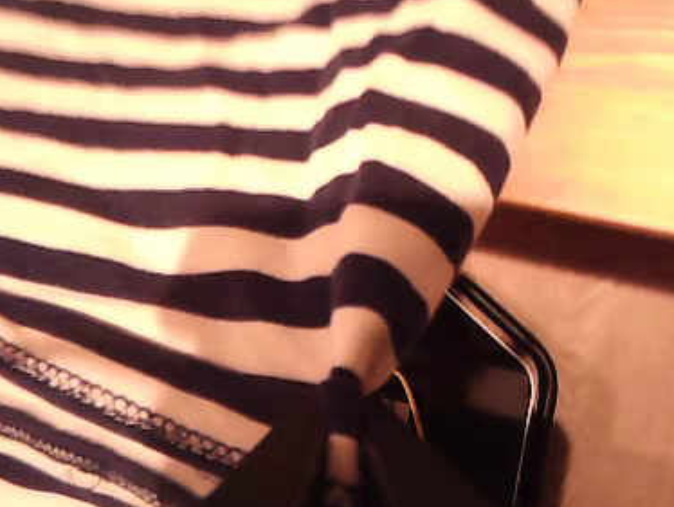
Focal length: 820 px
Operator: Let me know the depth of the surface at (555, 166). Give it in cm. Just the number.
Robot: 26.6
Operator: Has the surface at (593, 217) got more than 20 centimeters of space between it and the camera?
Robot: yes
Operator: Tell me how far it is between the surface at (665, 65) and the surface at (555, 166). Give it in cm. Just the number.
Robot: 4.5
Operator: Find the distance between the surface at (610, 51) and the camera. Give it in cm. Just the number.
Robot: 26.2
